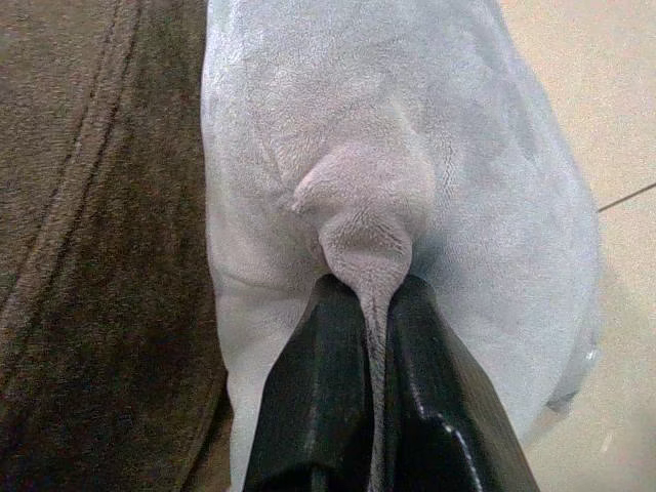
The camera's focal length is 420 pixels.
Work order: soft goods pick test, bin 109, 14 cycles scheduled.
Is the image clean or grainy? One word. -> Grainy
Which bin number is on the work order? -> The work order lists bin 109.
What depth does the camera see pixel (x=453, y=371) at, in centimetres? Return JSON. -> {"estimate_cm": 6.3}
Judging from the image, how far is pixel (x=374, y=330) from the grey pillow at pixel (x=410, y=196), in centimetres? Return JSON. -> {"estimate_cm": 2.9}
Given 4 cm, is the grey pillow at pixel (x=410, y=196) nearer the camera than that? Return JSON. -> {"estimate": false}
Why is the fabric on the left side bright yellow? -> It isn't yellow, the fabric on the left is dark brown.
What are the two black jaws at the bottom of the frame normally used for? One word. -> Gripping
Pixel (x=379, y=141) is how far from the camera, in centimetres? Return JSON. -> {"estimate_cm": 9.2}
